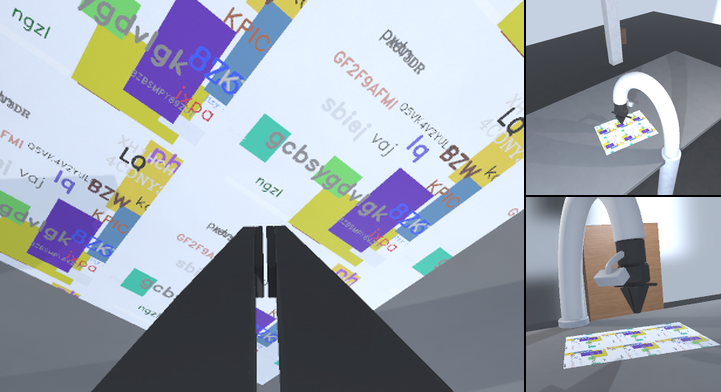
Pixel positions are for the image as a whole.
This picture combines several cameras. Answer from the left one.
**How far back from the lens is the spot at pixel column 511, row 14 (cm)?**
12.0

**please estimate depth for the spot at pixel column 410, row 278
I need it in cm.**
18.6

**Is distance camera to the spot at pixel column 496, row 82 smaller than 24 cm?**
yes

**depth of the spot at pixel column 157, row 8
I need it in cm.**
12.0

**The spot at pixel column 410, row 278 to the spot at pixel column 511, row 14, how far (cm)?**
12.0

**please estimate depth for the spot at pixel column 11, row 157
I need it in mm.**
151

